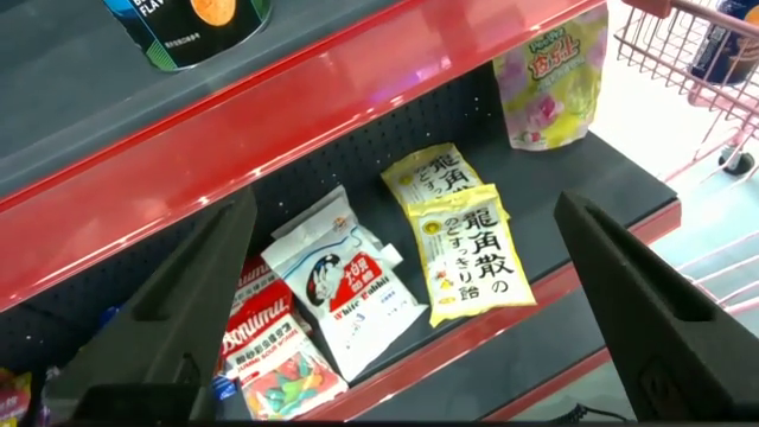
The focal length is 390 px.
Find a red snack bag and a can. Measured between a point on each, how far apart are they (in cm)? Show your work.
Red snack bag: pixel (291, 381), depth ≈ 50.0 cm
Can: pixel (183, 30), depth ≈ 16.7 cm
Offset in the image plane ≈ 28.7 cm
Depth offset = 50.0 - 16.7 = 33.3 cm
Distance = √(offset in the image plane² + depth offset²) = √(28.7² + 33.3²) = 44.0 cm
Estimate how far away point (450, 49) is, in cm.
18.5
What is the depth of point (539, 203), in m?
0.579
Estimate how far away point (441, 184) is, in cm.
61.0
